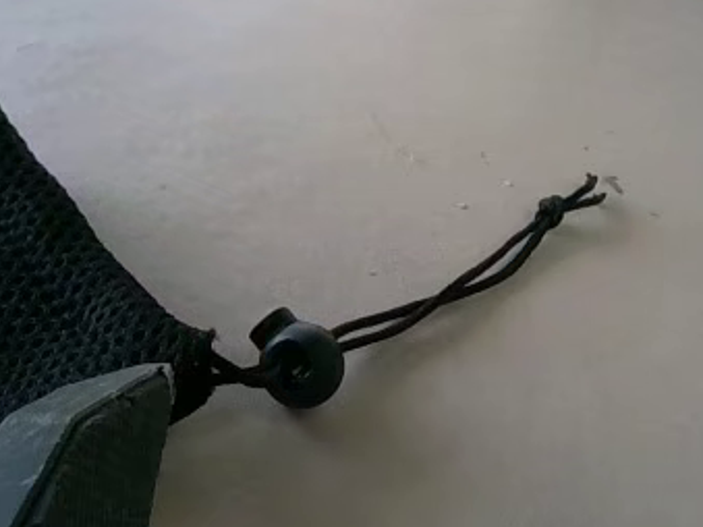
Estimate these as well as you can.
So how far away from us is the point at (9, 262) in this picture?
approximately 14.8 cm

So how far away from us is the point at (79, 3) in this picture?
approximately 23.1 cm

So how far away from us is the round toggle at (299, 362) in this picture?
approximately 13.9 cm

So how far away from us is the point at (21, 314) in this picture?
approximately 14.1 cm

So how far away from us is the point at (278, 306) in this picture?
approximately 15.6 cm

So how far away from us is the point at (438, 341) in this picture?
approximately 16.1 cm

